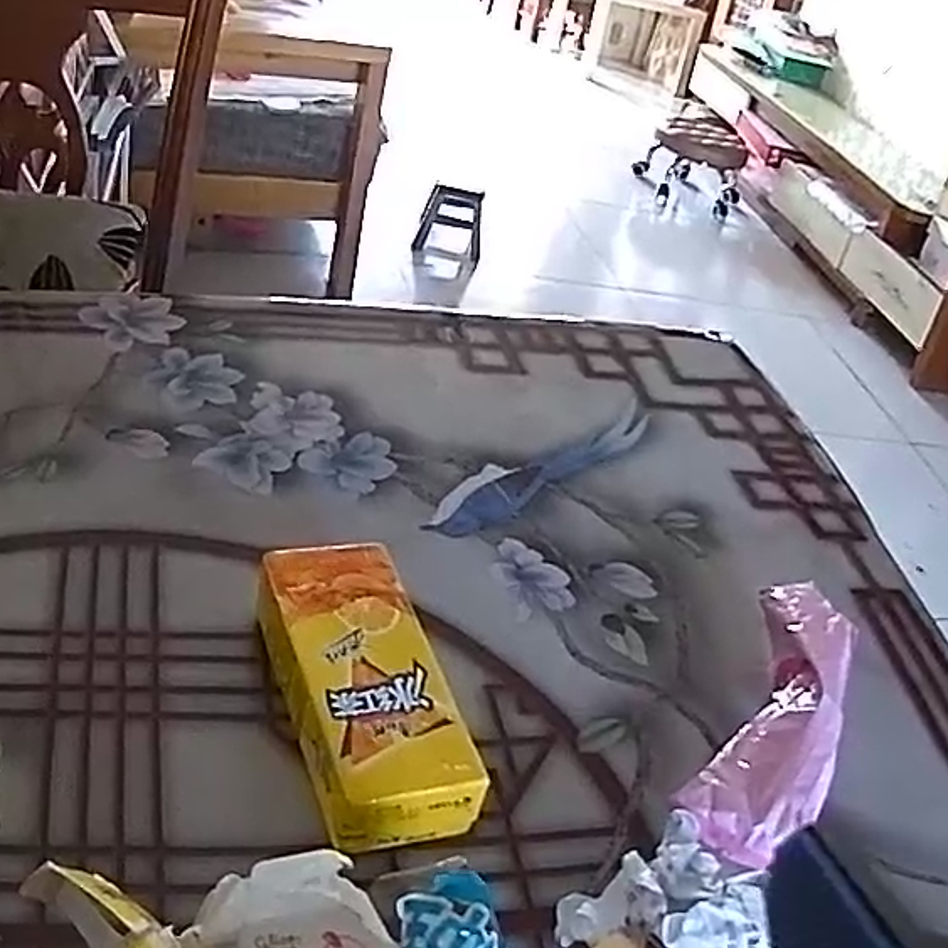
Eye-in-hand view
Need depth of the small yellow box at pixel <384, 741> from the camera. 37.9 cm
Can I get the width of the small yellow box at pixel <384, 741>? 6.3 cm
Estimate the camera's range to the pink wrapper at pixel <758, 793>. 39.3 cm
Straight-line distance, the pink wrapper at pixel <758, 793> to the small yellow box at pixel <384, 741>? 15.8 cm
